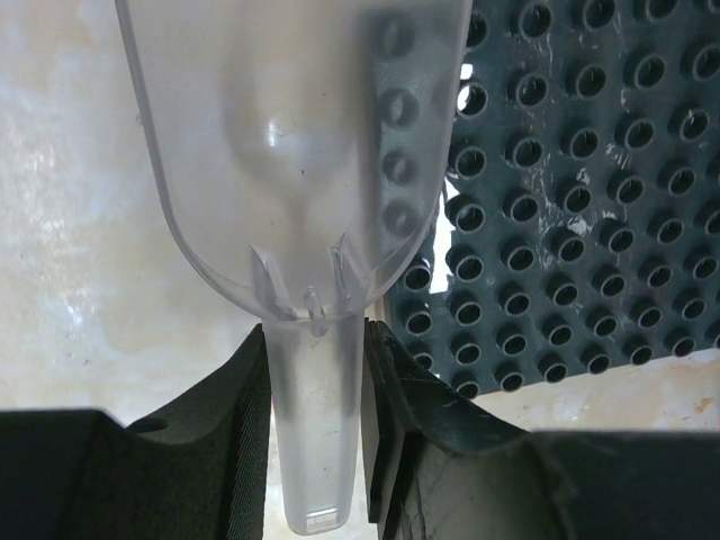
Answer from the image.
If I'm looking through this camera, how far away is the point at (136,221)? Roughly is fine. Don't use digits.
Thirteen centimetres

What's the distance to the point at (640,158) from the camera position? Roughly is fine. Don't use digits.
Fifteen centimetres

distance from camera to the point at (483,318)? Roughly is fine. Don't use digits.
Sixteen centimetres

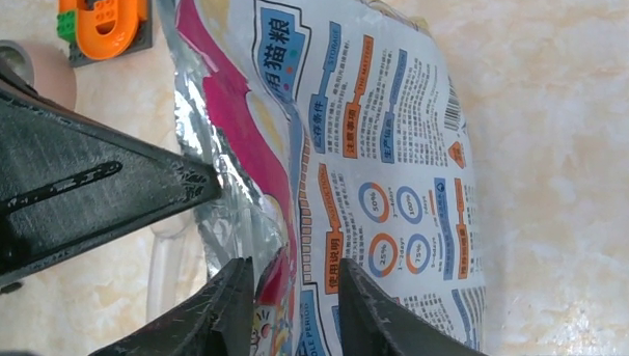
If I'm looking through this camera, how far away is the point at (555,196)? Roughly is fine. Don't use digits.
Forty centimetres

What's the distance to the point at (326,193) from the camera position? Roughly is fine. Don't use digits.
Twenty-two centimetres

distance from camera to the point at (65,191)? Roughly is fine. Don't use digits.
Fifteen centimetres

